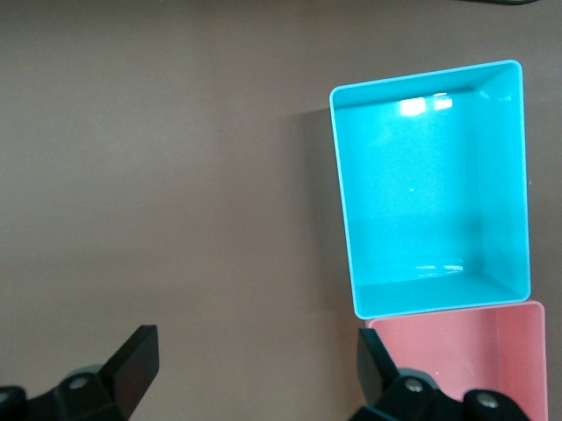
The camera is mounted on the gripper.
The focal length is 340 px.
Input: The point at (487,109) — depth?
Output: 49.5 cm
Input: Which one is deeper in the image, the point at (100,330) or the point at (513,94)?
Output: The point at (100,330)
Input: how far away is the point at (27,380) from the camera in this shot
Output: 63.6 cm
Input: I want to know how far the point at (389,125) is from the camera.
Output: 53.7 cm
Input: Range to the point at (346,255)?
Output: 56.9 cm
